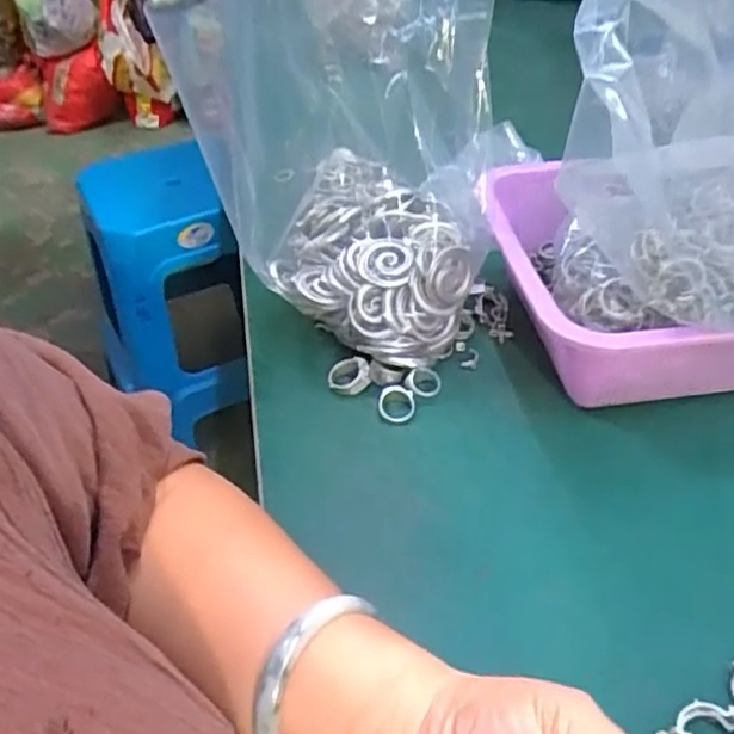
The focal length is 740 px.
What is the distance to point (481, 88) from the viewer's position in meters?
0.44

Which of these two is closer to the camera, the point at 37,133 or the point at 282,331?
the point at 282,331

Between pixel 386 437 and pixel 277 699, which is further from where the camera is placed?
pixel 386 437

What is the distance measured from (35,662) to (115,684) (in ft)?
0.08

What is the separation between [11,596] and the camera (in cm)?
18.8

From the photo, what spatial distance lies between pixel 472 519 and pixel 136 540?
197mm

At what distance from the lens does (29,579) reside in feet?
0.64

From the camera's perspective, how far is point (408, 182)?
1.749 feet

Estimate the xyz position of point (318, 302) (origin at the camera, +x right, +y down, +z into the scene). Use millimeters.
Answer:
(-32, -43, 499)

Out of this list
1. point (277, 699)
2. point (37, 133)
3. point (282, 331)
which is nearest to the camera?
point (277, 699)

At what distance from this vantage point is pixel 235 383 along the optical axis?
1.30m

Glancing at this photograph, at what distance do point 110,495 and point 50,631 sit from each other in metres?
0.09

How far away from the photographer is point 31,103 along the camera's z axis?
252.5 centimetres

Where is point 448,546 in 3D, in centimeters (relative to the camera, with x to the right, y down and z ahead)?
(4.6, 10.1, 41.1)

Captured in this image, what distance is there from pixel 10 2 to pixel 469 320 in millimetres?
2440

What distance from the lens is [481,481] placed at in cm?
43.4

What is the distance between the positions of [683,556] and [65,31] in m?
2.45

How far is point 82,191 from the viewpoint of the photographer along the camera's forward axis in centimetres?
122.9

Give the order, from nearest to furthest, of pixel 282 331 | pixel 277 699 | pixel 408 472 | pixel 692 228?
pixel 277 699
pixel 692 228
pixel 408 472
pixel 282 331

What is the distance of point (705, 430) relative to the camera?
1.478 feet

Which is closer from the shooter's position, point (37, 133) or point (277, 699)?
point (277, 699)

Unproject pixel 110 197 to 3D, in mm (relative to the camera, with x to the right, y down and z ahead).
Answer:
(-411, -272, 1207)

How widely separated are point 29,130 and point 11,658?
8.898 feet
